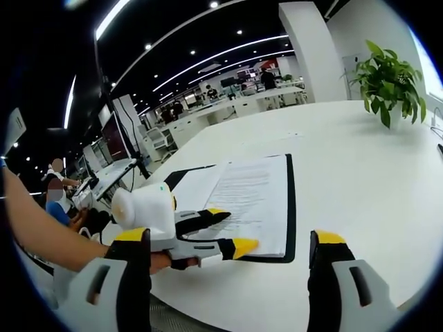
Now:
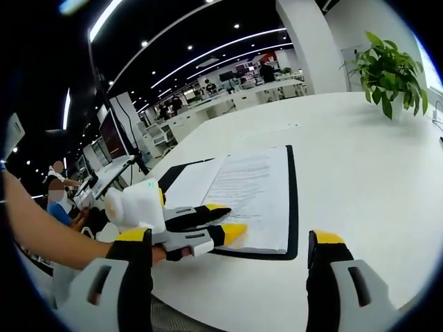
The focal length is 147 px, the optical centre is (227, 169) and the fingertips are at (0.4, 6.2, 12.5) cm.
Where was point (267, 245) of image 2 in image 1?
[267, 249]
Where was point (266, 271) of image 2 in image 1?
[266, 274]
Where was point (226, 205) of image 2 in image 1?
[227, 209]
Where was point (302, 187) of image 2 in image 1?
[300, 195]
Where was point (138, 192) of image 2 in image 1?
[149, 195]
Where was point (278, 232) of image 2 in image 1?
[277, 237]
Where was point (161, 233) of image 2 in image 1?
[169, 239]
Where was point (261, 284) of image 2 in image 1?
[260, 286]
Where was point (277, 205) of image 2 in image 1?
[276, 212]
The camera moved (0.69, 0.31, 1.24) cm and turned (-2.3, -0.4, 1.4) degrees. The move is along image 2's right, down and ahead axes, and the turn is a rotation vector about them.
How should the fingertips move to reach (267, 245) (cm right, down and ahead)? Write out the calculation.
Match in image 1: (267, 249)
Lens distortion: too large to triangulate
Estimated depth ≈ 18.0 cm
Right of the camera ≈ 5.7 cm
Down from the camera ≈ 10.6 cm
Offset = (right, down, depth) - fingertips = (5.7, 10.6, 18.0) - (0.4, 6.2, 12.5) = (5.3, 4.4, 5.5) cm
If I closed now, would that point be between the fingertips? no
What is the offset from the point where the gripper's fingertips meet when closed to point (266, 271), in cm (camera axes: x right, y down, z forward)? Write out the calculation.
Match in image 1: (266, 274)
Lens distortion: too large to triangulate
Estimated depth ≈ 15.7 cm
Right of the camera ≈ 5.4 cm
Down from the camera ≈ 13.7 cm
Offset = (right, down, depth) - fingertips = (5.4, 13.7, 15.7) - (0.4, 6.2, 12.5) = (5.0, 7.5, 3.2) cm
If I closed now, would that point be between the fingertips? no
